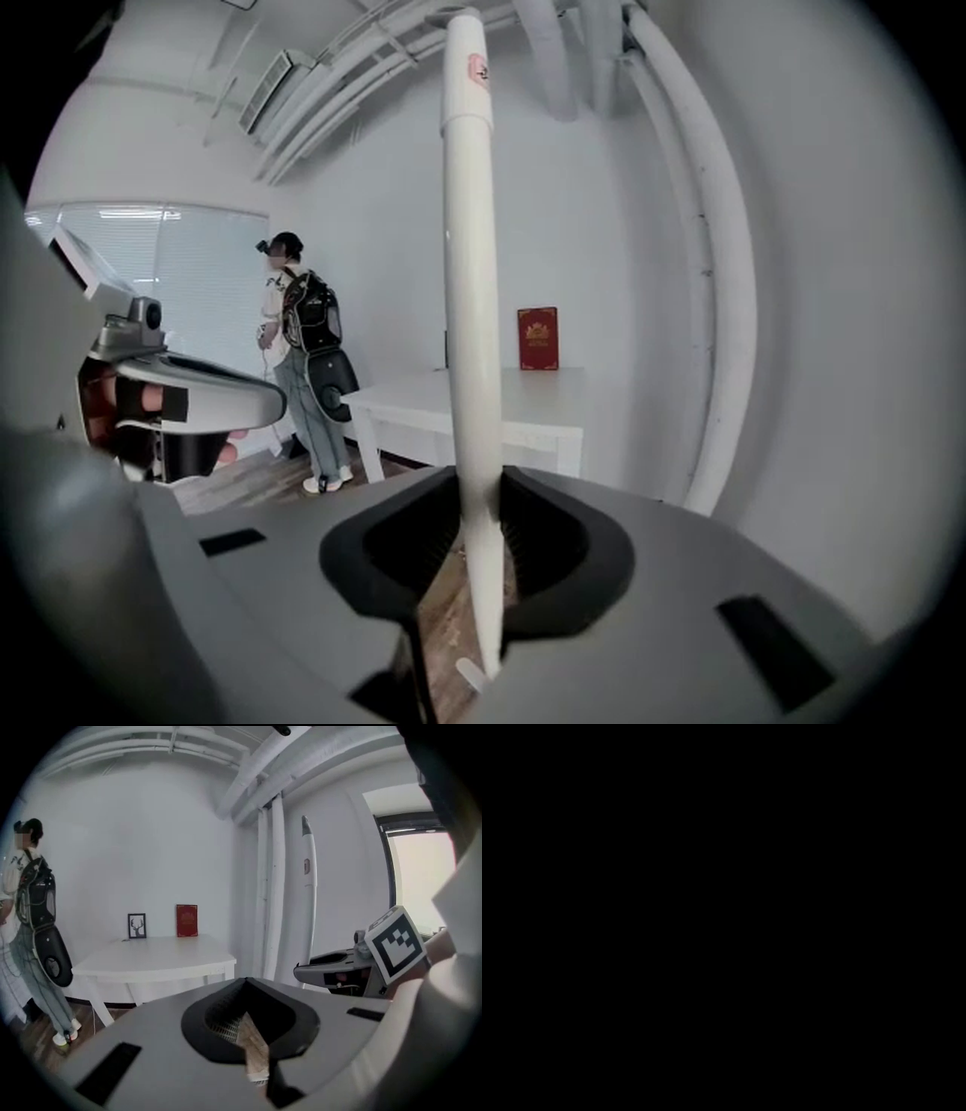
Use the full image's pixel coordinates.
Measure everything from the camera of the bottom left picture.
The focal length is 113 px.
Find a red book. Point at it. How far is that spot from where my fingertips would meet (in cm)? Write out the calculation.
Where the fingertips would meet: at (251, 971), depth ≈ 11.0 cm
Red book: at (187, 921), depth ≈ 91.2 cm
Ahead = object depth - fingertip depth = 91.2 - 11.0 = 80.2 cm
Right of the fingertips ≈ -48.6 cm
Down from the fingertips ≈ -4.2 cm
Total distance = √(ahead² + right² + down²) = √(80.2² + (-48.6)² + (-4.2)²) = 93.9 cm
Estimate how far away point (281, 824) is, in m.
0.687
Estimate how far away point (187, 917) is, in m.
0.910
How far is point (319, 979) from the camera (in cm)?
14.2
